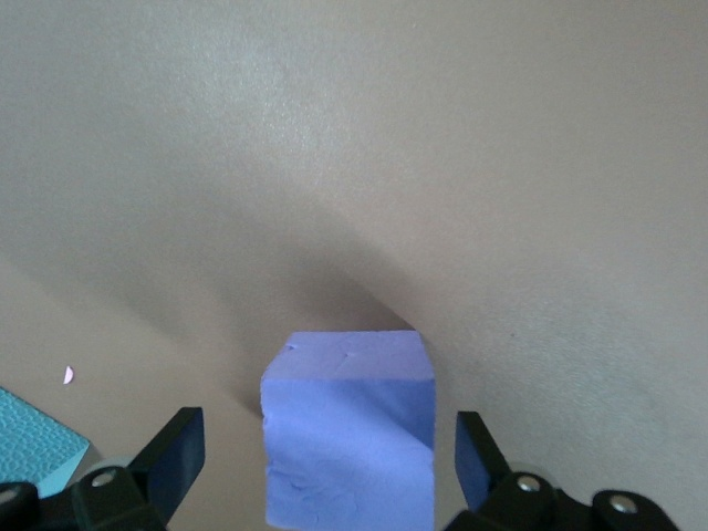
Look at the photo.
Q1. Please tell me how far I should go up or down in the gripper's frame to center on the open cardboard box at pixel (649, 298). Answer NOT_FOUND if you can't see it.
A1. NOT_FOUND

Q2. Which horizontal and vertical shift centers the end effector on the purple block at pixel (349, 425)? Answer NOT_FOUND if you can't see it.
A2. 0.7 centimetres to the right, 1.1 centimetres up

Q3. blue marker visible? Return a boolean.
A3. False

